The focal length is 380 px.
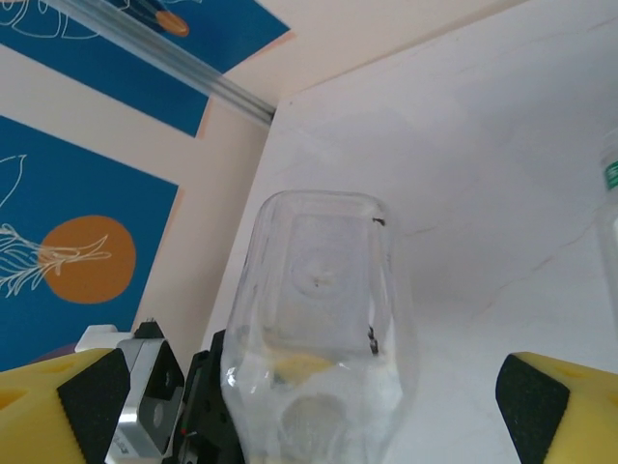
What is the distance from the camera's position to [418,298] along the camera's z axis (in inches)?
16.58

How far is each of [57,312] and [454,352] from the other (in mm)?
645

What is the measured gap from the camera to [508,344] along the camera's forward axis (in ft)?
1.101

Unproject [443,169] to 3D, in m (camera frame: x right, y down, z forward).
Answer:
(0.162, -0.074, 0.449)

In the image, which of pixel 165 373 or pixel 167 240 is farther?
pixel 167 240

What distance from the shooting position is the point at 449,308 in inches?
15.33

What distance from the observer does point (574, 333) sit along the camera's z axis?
302mm

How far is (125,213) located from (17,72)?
0.278 m

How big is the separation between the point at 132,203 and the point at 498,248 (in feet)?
2.093

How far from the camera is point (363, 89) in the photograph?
2.030 feet

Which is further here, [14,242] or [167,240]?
[167,240]

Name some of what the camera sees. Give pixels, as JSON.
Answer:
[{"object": "glossy clear rounded-square plastic bottle", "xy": [314, 320]}]

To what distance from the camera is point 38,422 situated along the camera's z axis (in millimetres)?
65

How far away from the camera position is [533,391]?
0.081m

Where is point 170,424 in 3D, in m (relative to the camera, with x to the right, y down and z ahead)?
(-0.070, 0.099, 0.193)

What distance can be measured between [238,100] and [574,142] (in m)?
0.665

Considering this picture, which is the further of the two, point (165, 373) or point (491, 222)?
point (491, 222)

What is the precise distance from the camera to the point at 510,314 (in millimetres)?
343
